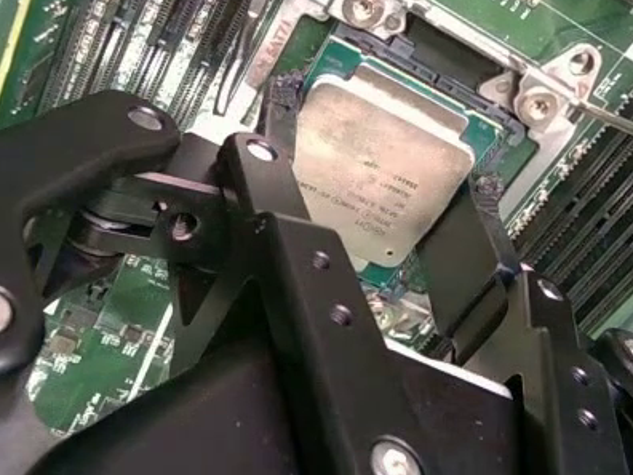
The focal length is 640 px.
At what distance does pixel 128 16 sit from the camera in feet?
0.438

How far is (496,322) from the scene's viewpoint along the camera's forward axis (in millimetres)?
125

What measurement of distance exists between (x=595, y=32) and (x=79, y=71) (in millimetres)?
116

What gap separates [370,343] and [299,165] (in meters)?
0.074

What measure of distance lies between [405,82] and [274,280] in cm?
7.2

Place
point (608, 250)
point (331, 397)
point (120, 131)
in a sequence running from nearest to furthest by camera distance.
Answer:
point (331, 397) < point (120, 131) < point (608, 250)

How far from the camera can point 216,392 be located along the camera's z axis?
7.1 centimetres

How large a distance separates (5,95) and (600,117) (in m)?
0.121

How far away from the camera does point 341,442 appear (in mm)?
64

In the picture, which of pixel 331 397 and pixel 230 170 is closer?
pixel 331 397

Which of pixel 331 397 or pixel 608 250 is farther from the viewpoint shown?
pixel 608 250

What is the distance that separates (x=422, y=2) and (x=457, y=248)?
0.180ft

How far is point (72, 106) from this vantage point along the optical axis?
10.1 cm

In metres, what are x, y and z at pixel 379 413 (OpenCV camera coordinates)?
(0.007, 0.019, 0.070)

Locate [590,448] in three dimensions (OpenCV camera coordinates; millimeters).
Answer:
(36, 27, 83)

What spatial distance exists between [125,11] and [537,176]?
10.4 cm

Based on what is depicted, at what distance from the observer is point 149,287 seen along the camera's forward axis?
17.7 cm

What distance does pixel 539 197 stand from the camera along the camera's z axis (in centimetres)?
15.9

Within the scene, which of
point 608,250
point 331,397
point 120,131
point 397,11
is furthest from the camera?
point 608,250

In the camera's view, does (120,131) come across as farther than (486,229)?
No

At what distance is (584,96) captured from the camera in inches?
5.65

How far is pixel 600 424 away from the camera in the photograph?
0.293 feet

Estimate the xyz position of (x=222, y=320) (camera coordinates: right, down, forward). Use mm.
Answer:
(-14, 13, 98)
